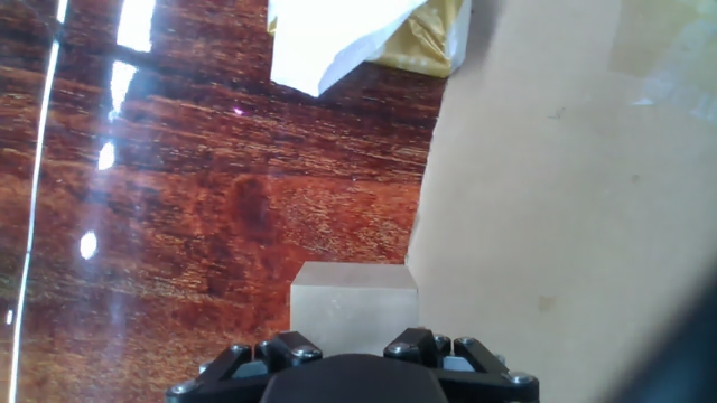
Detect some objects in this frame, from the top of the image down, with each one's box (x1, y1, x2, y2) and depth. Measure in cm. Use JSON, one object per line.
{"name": "crumpled paper with tape", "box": [268, 0, 472, 96], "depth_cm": 34.4}
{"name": "beige cardboard sheet", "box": [408, 0, 717, 403], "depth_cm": 36.8}

